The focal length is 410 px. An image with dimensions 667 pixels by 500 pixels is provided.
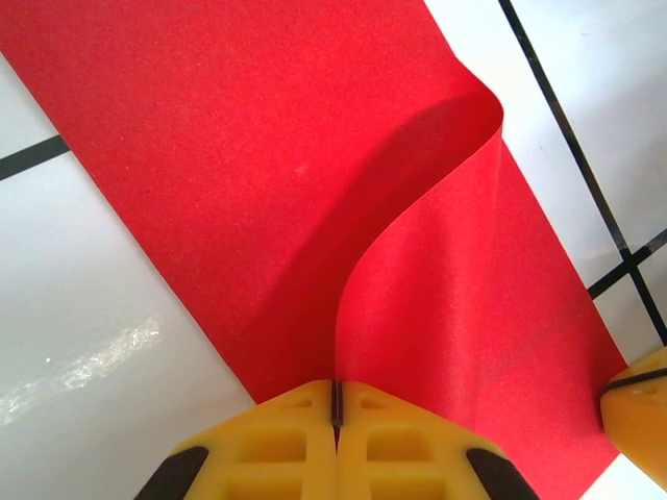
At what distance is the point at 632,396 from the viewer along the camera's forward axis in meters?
0.109

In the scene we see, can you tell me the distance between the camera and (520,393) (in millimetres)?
115

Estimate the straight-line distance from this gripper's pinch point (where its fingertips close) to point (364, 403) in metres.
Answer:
0.015

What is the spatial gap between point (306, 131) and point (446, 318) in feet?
0.193

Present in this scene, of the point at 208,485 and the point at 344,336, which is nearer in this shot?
the point at 208,485

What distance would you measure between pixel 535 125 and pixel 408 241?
0.055 meters

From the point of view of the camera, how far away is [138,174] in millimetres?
91

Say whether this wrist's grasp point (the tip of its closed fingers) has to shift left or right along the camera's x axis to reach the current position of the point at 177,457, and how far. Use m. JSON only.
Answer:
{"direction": "left", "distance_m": 0.024}

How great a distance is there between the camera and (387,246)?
10.4 cm

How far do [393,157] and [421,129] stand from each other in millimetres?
12

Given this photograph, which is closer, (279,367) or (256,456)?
(256,456)

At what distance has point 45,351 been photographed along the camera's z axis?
0.085 metres

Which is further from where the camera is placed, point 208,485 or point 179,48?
point 179,48

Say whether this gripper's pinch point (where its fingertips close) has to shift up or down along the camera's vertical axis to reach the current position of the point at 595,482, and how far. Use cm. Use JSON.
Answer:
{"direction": "down", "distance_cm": 3.4}

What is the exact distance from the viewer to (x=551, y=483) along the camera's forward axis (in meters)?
0.116

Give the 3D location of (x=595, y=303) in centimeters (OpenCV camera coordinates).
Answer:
(7.9, 1.5, 12.3)

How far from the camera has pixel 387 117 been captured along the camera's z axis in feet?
0.352

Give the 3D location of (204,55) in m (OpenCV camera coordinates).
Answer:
(-0.030, -0.046, 0.096)

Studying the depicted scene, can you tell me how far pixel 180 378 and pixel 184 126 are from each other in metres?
0.057

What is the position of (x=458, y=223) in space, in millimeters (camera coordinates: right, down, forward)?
(33, -8, 107)

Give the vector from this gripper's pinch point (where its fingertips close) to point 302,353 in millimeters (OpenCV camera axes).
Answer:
(-8, -10, 5)

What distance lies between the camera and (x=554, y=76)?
12.2 cm

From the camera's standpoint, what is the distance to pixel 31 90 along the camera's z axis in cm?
8.6

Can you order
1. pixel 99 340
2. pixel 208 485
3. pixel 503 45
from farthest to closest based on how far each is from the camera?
pixel 503 45
pixel 99 340
pixel 208 485

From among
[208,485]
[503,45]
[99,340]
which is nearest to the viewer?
[208,485]

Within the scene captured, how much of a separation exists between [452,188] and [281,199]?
0.044 meters
